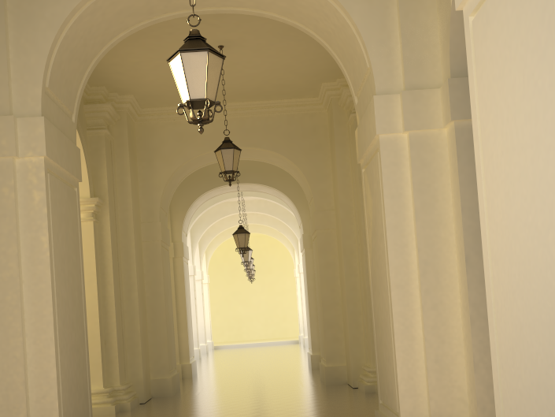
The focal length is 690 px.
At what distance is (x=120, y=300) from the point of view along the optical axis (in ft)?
47.3

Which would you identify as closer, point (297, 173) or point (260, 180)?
point (297, 173)

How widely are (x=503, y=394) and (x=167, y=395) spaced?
12.3m

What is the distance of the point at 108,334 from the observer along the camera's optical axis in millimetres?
13774

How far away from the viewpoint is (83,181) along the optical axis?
45.1ft

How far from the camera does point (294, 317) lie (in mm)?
42020

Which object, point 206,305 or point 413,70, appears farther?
point 206,305

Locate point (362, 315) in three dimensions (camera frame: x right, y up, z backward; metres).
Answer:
(1.82, -2.29, -14.61)

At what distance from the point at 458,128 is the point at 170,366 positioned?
10541mm

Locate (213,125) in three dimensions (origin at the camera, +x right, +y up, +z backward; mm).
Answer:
(-1479, 1889, -16293)

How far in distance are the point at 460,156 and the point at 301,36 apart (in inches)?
246

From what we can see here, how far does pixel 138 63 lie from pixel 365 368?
295 inches

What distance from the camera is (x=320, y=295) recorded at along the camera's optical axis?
1590cm

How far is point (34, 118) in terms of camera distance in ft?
24.6

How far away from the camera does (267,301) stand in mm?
42139

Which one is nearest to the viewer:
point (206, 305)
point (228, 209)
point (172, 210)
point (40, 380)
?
point (40, 380)

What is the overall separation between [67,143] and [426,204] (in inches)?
168

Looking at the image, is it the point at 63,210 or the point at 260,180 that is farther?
the point at 260,180

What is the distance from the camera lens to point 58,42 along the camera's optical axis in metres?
7.85

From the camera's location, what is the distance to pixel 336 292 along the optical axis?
1577cm

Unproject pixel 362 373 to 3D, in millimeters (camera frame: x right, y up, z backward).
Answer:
(1828, -3528, -14521)

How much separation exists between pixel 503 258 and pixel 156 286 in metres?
12.6

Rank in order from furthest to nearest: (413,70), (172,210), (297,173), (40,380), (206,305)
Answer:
1. (206,305)
2. (172,210)
3. (297,173)
4. (413,70)
5. (40,380)
